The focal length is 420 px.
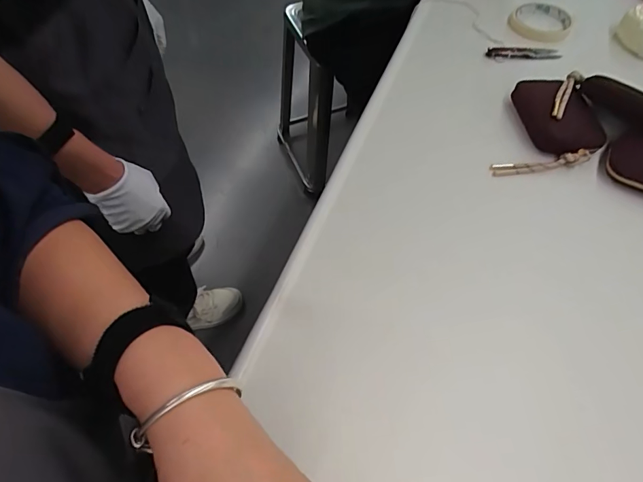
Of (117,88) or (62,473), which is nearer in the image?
(62,473)

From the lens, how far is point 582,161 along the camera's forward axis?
0.48 m

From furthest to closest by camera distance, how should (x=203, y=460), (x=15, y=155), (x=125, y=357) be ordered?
(x=15, y=155) → (x=125, y=357) → (x=203, y=460)

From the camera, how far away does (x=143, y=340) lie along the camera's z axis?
0.782 ft

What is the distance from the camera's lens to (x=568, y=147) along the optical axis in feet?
1.63

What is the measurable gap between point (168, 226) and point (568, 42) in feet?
2.45

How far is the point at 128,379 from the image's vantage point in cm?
22.7

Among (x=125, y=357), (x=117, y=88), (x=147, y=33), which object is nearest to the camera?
(x=125, y=357)

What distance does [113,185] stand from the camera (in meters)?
0.53

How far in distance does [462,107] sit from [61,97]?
0.48 m

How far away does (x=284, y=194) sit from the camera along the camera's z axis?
1.72 meters

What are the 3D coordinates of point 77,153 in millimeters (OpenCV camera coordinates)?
(-283, -102, 478)

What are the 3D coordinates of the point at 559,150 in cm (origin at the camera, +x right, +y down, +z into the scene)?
(28.2, -10.8, 50.3)

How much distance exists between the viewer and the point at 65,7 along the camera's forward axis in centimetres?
45.7

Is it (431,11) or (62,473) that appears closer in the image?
(62,473)

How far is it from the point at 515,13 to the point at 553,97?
0.803ft

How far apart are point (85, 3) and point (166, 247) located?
46.8 cm

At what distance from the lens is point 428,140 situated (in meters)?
0.51

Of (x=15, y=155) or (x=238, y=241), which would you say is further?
(x=238, y=241)

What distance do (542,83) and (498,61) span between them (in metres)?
0.09

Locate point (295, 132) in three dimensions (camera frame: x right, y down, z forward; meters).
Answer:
(-0.114, -0.462, 1.774)

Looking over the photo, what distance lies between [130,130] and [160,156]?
0.195ft

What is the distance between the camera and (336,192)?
0.46 meters
